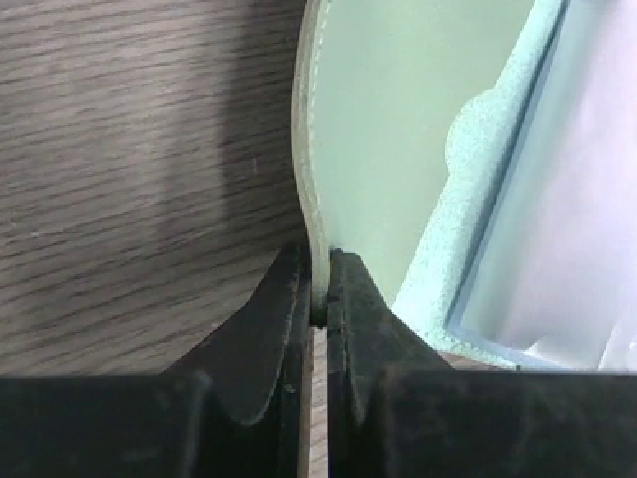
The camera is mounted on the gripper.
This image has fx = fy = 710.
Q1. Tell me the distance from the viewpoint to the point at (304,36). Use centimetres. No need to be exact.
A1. 13 centimeters

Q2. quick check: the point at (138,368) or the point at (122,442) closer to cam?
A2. the point at (122,442)

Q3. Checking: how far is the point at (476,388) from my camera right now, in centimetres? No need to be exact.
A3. 3 centimeters

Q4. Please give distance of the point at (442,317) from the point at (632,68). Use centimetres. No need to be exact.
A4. 7 centimeters

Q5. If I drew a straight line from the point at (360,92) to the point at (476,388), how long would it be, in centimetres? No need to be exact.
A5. 11 centimeters

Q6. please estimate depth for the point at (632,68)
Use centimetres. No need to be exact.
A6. 16 centimeters

